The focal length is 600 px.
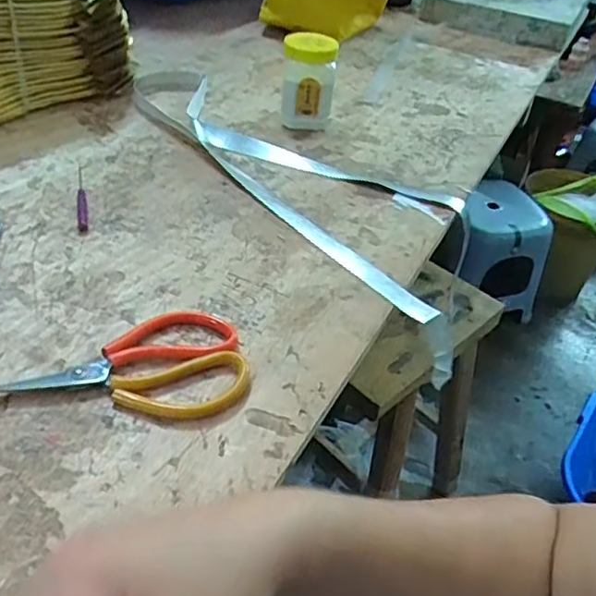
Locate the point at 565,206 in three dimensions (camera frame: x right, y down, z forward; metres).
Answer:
(0.694, -0.238, 1.562)

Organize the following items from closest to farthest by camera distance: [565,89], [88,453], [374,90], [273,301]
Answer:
1. [88,453]
2. [273,301]
3. [374,90]
4. [565,89]

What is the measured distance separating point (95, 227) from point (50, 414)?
9.28 inches

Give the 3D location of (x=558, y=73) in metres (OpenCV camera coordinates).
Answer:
(0.722, -0.622, 1.663)

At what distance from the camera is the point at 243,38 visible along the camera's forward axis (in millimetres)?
1097

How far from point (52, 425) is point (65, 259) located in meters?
0.195

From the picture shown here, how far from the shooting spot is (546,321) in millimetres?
1647

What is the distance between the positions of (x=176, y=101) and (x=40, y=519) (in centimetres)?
63.0

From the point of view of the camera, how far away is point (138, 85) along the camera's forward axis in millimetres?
856

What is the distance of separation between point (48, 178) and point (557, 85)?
1.547 meters

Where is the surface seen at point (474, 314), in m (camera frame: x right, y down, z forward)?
(0.281, 0.027, 0.957)

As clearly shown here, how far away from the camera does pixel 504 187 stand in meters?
1.626

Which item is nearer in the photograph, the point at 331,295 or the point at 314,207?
the point at 331,295

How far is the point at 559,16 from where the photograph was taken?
1.150 m

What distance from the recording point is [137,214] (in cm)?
62.7

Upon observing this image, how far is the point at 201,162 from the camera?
708 millimetres

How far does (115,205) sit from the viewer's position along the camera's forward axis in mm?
638

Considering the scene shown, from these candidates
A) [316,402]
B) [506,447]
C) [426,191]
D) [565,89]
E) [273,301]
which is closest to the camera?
[316,402]

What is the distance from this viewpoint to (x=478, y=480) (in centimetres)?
124.5

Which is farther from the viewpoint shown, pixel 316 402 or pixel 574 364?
pixel 574 364

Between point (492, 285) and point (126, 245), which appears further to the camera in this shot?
point (492, 285)

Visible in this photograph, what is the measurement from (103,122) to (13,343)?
40.7 centimetres

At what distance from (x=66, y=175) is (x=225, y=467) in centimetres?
42.5
